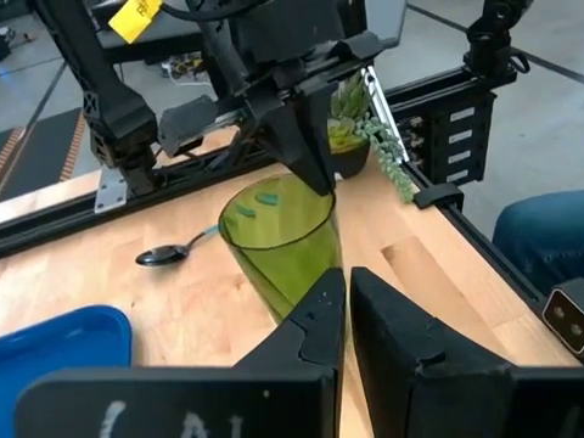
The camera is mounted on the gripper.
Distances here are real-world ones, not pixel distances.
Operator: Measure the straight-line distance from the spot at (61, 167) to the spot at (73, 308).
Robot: 2655 mm
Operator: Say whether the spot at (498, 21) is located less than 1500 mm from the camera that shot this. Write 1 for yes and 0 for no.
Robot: 1
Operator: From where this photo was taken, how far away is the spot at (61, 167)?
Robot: 2762 mm
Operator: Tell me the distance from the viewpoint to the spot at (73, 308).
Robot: 498 mm
